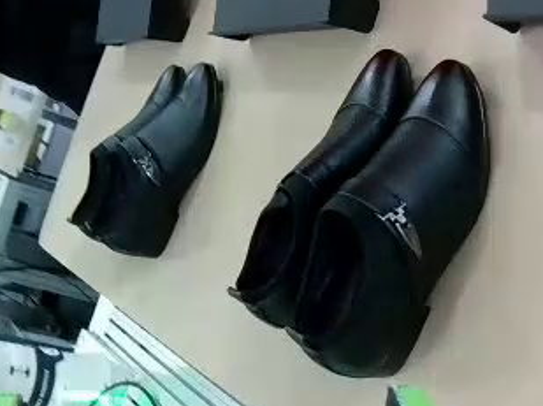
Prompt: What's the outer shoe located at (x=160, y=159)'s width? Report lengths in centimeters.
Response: 10.5

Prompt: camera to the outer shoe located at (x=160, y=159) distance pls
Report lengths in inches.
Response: 31.5

